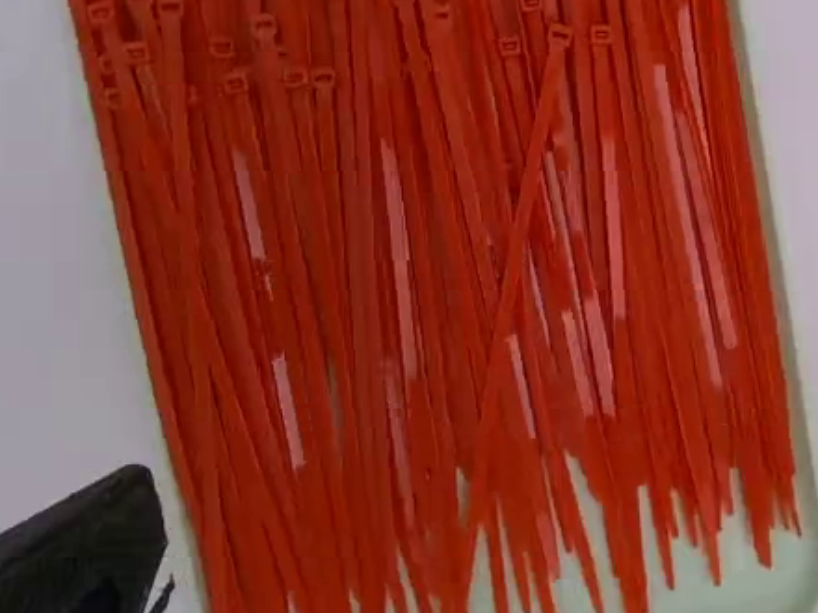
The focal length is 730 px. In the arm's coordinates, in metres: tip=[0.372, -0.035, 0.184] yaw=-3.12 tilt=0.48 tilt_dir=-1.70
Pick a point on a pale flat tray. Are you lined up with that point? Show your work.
Pale flat tray: at (776, 593)
Going straight down, the gripper lands at: (475, 328)
Gap right in the image ≈ 0.134 m
Gap up in the image ≈ -0.123 m
Image right, in the arm's axes = (cos(yaw), sin(yaw)) = (cos(-3.12), sin(-3.12)) = (-1.000, -0.022)
Image up, in the arm's axes = (-sin(yaw), cos(yaw)) = (0.022, -1.000)
Move = gap right × image right + gap up × image up = 0.134 × (-1.000, -0.022) + (-0.123) × (0.022, -1.000) = (-0.137, 0.120) m
Target = tip + move = (0.372, -0.035) + (-0.137, 0.120) = (0.235, 0.085) m
Length of the move = √((-0.137)² + 0.120²) = 0.182 m
Lined up (within 0.02 m)? 0.182 ≥ 0.02, so no
